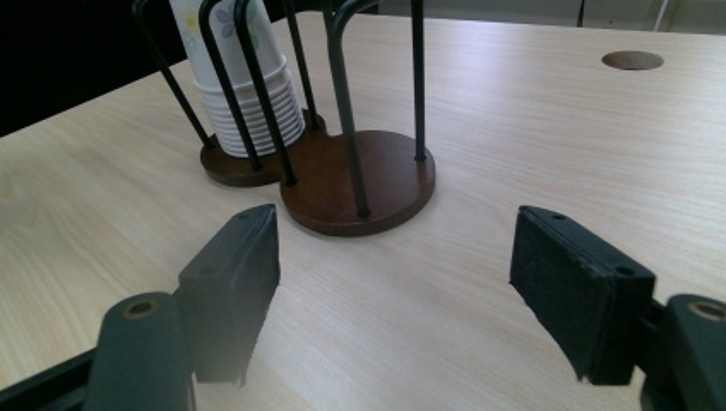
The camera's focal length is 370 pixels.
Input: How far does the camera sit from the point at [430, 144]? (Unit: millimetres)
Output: About 290 mm from the camera.
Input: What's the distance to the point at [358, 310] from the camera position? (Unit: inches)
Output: Approximately 7.3 in.
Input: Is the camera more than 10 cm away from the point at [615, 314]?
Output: No
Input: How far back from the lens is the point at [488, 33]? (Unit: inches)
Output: Approximately 18.1 in.
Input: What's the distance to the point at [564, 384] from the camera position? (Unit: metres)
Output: Around 0.146 m.
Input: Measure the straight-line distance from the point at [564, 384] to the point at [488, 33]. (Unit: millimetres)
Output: Straight line: 429 mm.
